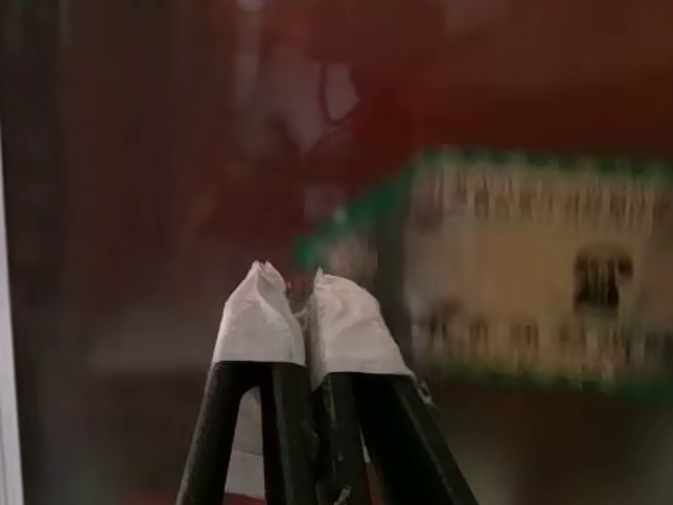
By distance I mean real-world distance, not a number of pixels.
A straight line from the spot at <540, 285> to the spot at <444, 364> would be 6.1 centimetres long.
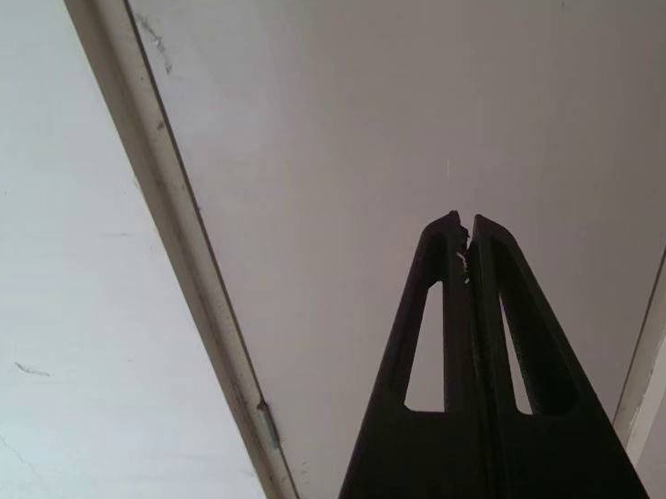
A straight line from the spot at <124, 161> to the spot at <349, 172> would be 20.6 centimetres long.
